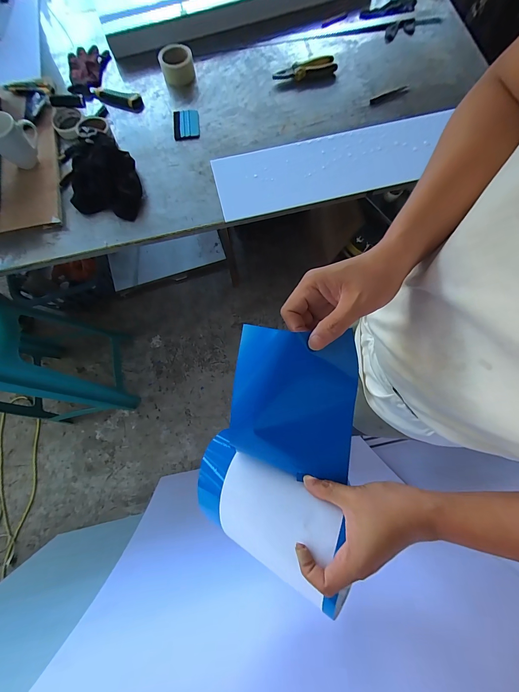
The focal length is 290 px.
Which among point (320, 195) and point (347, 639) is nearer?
point (347, 639)

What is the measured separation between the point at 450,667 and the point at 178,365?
1255mm

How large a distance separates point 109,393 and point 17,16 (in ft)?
4.195

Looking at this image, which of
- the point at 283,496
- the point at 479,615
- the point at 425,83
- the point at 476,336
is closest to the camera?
the point at 476,336

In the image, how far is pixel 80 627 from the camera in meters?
0.645

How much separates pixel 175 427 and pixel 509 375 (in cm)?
128.6

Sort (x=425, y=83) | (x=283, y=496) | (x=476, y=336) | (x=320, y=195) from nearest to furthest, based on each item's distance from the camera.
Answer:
(x=476, y=336), (x=283, y=496), (x=320, y=195), (x=425, y=83)

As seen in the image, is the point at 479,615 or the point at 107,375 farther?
the point at 107,375

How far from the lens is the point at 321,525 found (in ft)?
1.057

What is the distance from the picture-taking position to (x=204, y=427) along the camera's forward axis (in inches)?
52.31

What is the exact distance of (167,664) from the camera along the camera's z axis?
54.8cm

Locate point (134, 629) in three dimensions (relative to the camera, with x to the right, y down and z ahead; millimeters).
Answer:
(-274, 619, 631)

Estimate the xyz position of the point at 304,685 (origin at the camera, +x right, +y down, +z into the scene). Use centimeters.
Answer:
(6.8, 51.6, 43.9)

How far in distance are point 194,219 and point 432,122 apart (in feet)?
2.324

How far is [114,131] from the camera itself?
2.634 ft

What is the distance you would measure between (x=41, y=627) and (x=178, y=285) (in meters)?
1.285

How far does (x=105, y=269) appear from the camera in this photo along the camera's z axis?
4.499ft

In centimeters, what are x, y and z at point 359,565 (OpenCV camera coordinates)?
(9.7, 21.3, 28.0)

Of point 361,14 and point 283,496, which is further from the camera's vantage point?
point 361,14

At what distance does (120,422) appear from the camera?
1332mm

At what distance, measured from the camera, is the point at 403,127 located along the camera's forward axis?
803 millimetres

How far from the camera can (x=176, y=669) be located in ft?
1.758

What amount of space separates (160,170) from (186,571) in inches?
43.33
